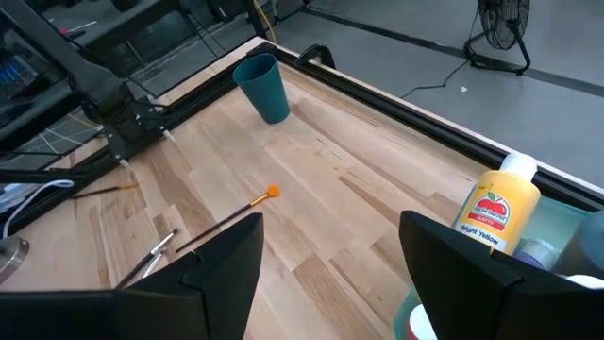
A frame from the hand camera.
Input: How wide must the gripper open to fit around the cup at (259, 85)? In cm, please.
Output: 6.6
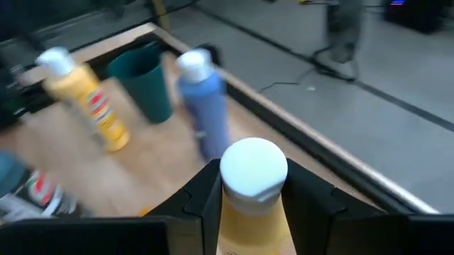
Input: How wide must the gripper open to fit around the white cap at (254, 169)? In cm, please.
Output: 2.6
